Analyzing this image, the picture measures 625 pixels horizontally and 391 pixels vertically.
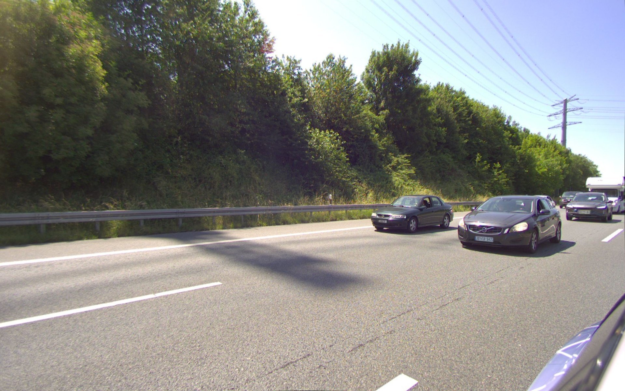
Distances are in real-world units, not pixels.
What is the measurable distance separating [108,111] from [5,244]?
7.89m

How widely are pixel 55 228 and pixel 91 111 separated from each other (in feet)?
16.7

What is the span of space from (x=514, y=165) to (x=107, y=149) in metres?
54.7

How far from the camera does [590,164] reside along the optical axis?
7896cm

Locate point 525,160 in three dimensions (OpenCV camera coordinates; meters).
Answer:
(34.94, -4.91, 51.94)

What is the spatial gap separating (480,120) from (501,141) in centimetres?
448

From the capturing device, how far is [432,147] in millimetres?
40578

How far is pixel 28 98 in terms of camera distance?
11.6 metres

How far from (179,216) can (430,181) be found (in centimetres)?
2810

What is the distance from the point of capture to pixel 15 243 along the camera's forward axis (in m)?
8.78

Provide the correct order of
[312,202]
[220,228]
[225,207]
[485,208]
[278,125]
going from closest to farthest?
[485,208] < [220,228] < [225,207] < [312,202] < [278,125]

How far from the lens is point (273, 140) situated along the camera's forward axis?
23838mm

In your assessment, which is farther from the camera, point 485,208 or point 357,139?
point 357,139

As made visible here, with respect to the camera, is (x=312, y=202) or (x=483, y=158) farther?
(x=483, y=158)

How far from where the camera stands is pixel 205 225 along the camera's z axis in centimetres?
1243

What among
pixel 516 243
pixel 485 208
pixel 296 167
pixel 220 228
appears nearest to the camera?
pixel 516 243

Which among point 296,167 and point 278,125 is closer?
point 278,125

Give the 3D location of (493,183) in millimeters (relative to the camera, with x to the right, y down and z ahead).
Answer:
(26088, -1059, 45482)

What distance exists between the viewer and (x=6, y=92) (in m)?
10.2

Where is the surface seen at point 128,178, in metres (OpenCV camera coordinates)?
(-8.59, -0.61, 15.43)

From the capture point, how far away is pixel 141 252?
305 inches

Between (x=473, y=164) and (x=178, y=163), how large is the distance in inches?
1687

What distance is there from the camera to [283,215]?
50.5 feet
